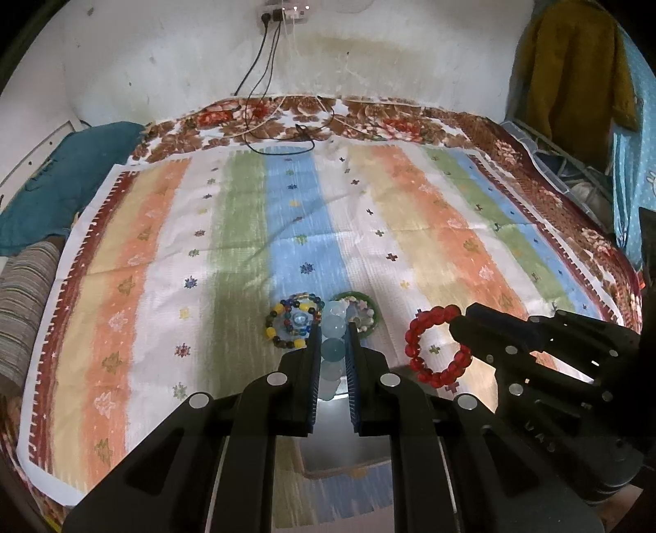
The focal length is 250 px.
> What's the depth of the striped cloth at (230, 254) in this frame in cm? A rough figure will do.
about 39 cm
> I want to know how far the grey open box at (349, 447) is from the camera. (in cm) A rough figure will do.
about 22 cm
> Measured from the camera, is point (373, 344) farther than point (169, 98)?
no
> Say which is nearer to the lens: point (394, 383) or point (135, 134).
point (394, 383)
